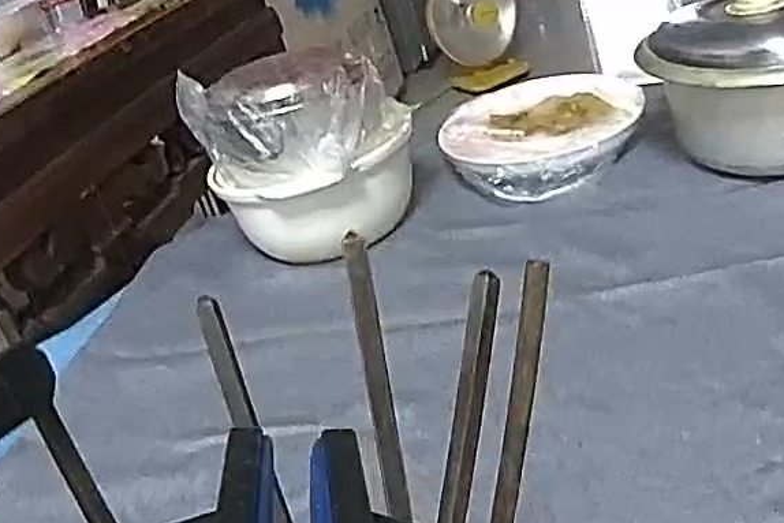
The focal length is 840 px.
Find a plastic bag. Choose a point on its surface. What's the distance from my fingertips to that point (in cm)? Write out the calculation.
Where the fingertips would meet: pixel (287, 462), depth ≈ 12.9 cm
Plastic bag: pixel (291, 122), depth ≈ 66.8 cm
Ahead = object depth - fingertip depth = 66.8 - 12.9 = 53.9 cm
Right of the fingertips ≈ 0.8 cm
Down from the fingertips ≈ -12.3 cm
Total distance = √(ahead² + right² + down²) = √(53.9² + 0.8² + (-12.3)²) = 55.3 cm
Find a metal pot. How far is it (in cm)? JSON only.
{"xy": [769, 85], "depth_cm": 53.5}
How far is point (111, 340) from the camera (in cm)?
70.0
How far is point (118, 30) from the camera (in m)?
0.94
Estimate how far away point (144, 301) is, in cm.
75.2
